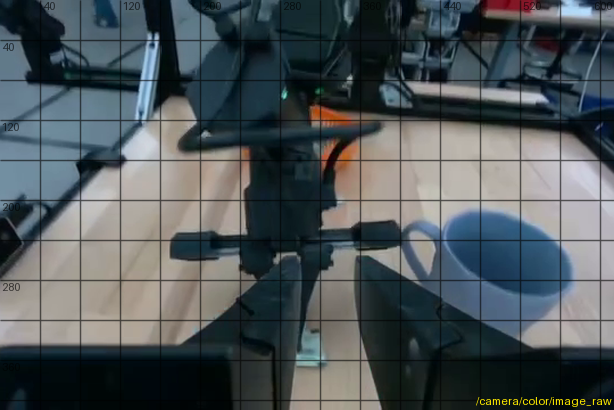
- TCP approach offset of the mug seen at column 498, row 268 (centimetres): 16.5
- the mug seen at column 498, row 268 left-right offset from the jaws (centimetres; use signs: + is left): -15.8
